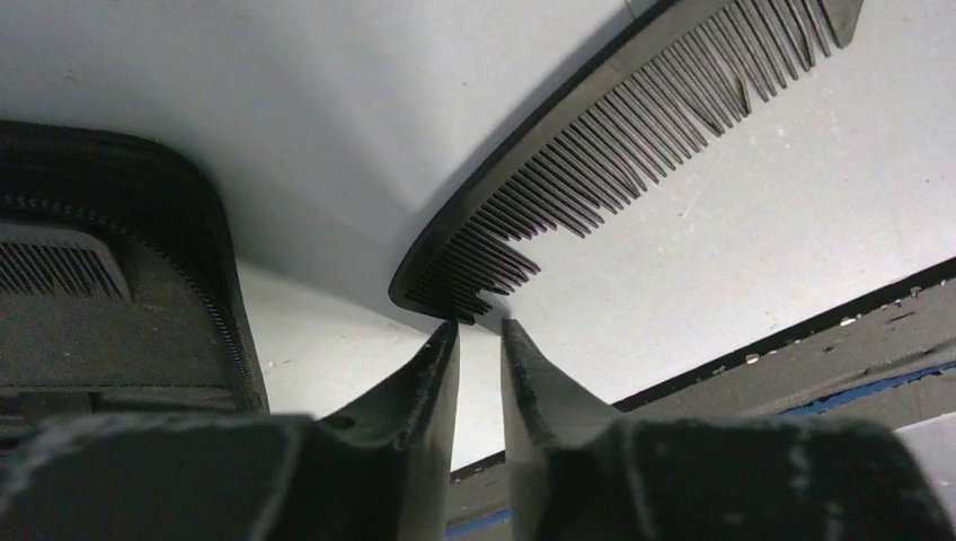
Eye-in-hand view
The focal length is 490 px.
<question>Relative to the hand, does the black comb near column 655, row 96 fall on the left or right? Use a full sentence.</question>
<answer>Horizontally, the black comb near column 655, row 96 is offset from the gripper to the right.</answer>
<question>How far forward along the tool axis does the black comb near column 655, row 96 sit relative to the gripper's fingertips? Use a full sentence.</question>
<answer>In the pointing direction, the distance still to close between the jaws and the black comb near column 655, row 96 is 0.9 centimeters.</answer>
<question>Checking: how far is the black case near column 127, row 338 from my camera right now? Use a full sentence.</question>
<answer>Seen from the camera, the black case near column 127, row 338 lies at a depth of 12.8 centimeters.</answer>
